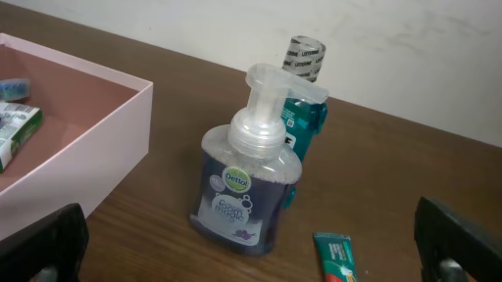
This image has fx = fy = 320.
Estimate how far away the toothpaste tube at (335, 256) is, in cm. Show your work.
Actual size ≈ 2.9 cm
Edge pixels: (320, 259), (351, 254)
Size in pixels = √((351 − 320)² + (259 − 254)²) = 31 px
Depth = focal length × actual size ÷ size in pixels = 320 × 2.9 ÷ 31 = 29.9 cm
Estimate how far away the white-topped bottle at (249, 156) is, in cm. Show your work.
Actual size ≈ 8.0 cm
Edge pixels: (203, 138), (299, 176)
Size in pixels = √((299 − 203)² + (176 − 138)²) = 103 px
Depth = focal length × actual size ÷ size in pixels = 320 × 8.0 ÷ 103 = 24.9 cm
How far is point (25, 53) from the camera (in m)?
0.35
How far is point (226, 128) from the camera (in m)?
0.26
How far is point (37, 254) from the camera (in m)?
0.07
